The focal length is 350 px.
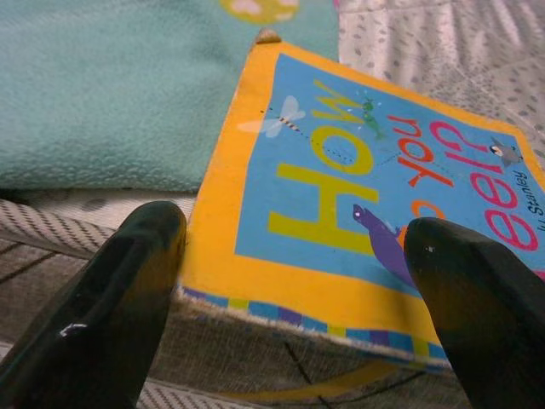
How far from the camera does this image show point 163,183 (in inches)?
4.69

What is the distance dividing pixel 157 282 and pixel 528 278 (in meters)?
0.07

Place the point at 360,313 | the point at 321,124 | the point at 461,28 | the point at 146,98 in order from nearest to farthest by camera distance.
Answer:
the point at 360,313
the point at 146,98
the point at 321,124
the point at 461,28

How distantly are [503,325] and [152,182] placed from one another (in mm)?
104

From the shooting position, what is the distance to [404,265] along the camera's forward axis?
120 millimetres

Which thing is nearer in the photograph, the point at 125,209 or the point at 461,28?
the point at 125,209

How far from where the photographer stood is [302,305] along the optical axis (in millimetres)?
100

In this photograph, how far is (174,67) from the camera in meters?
0.14

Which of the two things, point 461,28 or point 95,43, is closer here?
point 95,43

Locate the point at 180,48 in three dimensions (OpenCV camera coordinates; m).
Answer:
(-0.042, -0.067, 0.149)

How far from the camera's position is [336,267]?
0.363 feet

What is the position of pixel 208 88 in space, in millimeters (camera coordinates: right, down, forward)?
(-29, -49, 146)

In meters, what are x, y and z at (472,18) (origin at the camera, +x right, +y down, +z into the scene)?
(0.210, -0.200, 0.373)

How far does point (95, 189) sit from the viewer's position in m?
0.12

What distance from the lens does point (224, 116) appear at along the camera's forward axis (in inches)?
5.73

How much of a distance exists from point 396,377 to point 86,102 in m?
0.13

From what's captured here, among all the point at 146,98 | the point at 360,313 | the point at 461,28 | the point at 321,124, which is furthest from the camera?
the point at 461,28

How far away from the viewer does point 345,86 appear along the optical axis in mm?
192

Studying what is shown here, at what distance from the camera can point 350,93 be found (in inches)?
7.47

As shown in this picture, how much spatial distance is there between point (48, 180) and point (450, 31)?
0.37 meters

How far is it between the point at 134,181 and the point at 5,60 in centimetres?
5.9

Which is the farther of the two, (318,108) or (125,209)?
(318,108)

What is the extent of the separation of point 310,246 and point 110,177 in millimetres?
69
